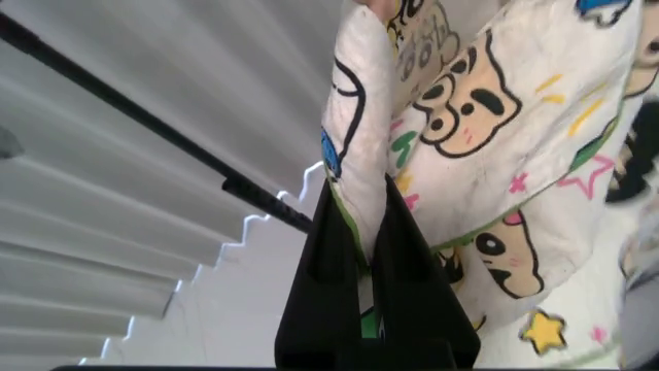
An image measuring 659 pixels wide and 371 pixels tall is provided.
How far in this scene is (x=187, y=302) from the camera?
1.598m

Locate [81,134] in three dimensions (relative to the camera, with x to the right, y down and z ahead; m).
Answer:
(-0.752, -0.159, 1.019)

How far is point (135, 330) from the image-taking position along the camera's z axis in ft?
5.588

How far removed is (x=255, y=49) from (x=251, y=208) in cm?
72.7

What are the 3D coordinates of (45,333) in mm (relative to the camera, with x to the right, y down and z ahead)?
(-1263, 662, 1491)

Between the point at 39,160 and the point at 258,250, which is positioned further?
the point at 258,250

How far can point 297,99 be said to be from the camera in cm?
126.6

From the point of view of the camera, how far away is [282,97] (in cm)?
123.4

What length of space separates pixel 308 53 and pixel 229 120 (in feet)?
1.203

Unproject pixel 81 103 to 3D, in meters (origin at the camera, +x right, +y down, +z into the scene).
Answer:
(-0.710, -0.239, 0.961)

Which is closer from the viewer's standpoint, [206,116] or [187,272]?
[206,116]

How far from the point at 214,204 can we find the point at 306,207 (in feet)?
1.293

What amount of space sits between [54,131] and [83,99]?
141mm

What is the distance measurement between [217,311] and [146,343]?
0.471m

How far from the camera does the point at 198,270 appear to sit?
1.630m

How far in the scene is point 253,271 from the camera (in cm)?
147.8

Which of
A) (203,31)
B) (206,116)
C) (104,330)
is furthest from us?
(104,330)

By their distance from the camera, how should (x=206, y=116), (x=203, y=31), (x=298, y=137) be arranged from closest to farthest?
(x=203, y=31) < (x=206, y=116) < (x=298, y=137)

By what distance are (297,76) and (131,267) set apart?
1.070 meters

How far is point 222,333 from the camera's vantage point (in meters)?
1.421

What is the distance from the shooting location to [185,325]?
1548 millimetres

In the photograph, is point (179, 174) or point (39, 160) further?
point (179, 174)

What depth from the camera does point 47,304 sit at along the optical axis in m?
1.373
